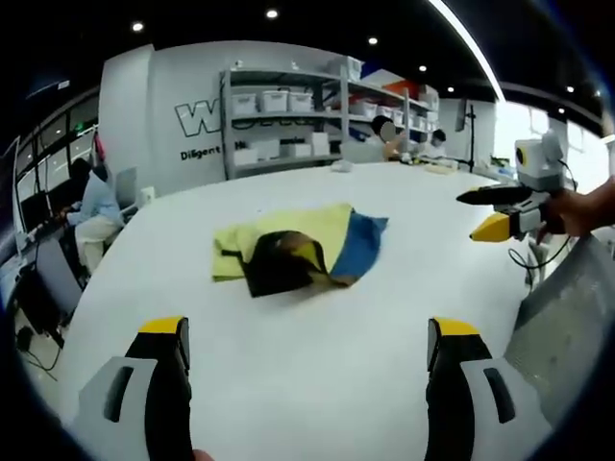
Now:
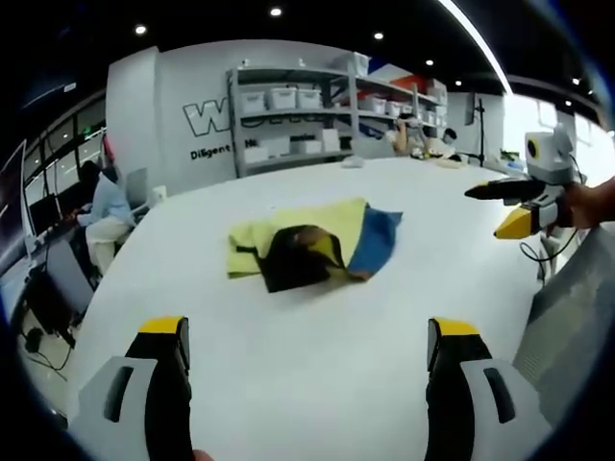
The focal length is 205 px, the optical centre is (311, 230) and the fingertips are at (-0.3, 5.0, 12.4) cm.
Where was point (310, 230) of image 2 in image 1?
[292, 236]
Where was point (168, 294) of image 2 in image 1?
[156, 296]
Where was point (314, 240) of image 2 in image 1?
[296, 246]
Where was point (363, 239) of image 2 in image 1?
[348, 244]
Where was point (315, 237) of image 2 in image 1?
[297, 243]
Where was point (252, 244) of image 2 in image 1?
[236, 248]
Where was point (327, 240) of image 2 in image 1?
[309, 246]
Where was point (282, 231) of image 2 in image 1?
[265, 237]
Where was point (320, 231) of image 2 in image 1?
[302, 237]
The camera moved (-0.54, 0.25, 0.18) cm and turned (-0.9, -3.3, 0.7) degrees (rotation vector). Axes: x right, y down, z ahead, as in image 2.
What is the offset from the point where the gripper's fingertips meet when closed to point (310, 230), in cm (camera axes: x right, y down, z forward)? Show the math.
Match in image 1: (292, 236)
Lens distortion: small
Without the rotation = (292, 236) rotated by (0.9, 3.3, -0.7) degrees = (304, 233)
Parallax in x = 304 - 310 = -6 px, too small to triangulate
Depth by eye ≈ 24.1 cm
Right of the camera = (x - centre x) × depth / focal length = (310 - 311) × 24.1 / 205 = -0.1 cm
Down from the camera = (y - centre y) × depth / focal length = (230 - 230) × 24.1 / 205 = 0.0 cm
From the fingertips = (right, down, depth) - fingertips = (-0.1, 0.0, 24.1) - (-0.3, 5.0, 12.4) = (0.2, -5.0, 11.7) cm
Between the fingers? no
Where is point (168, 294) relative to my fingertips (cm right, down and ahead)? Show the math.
Match in image 1: (156, 296)
Lens distortion: too large to triangulate
Depth by eye ≈ 24.8 cm
Right of the camera ≈ -22.1 cm
Down from the camera ≈ 9.9 cm
From the fingertips = (right, down, depth) - fingertips = (-22.1, 9.9, 24.8) - (-0.3, 5.0, 12.4) = (-21.8, 4.9, 12.4) cm
Between the fingers? no
